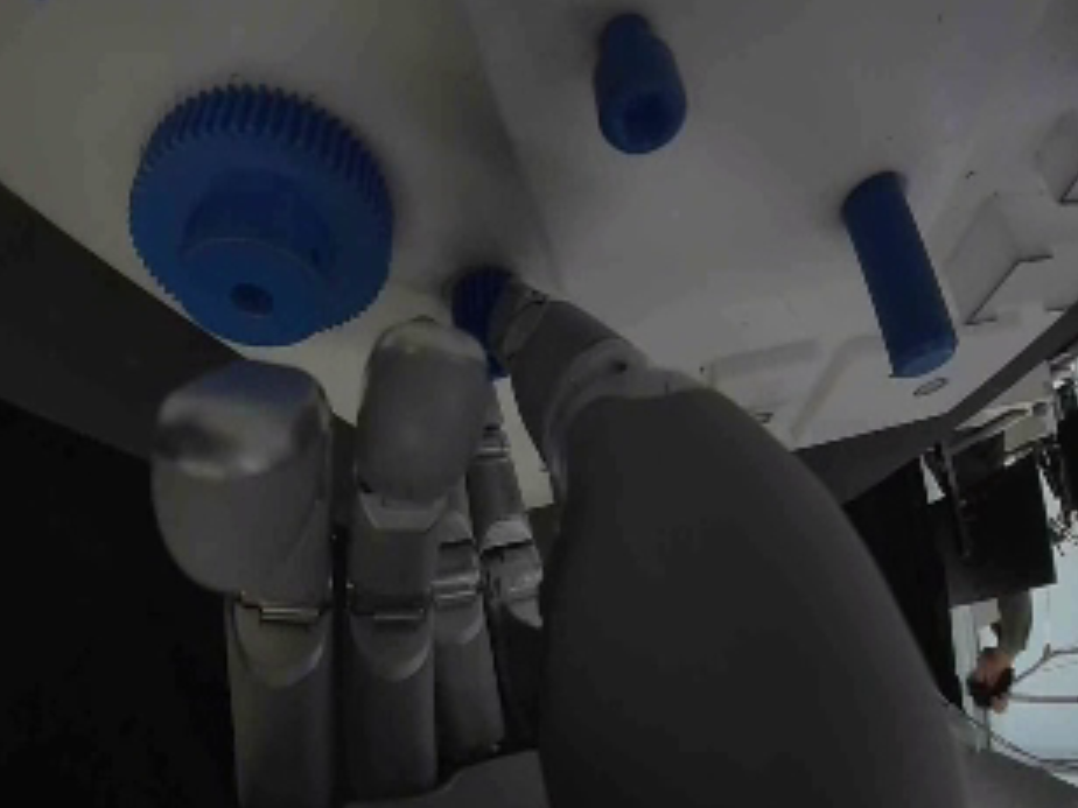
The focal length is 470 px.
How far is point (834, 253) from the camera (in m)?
0.114
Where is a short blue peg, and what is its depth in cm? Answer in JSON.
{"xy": [638, 82], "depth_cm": 5.5}
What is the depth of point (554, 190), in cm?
8.8
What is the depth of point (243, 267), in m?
0.076
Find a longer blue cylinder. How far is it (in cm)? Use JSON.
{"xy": [897, 267], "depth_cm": 8.5}
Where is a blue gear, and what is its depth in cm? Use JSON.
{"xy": [260, 218], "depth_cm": 7.2}
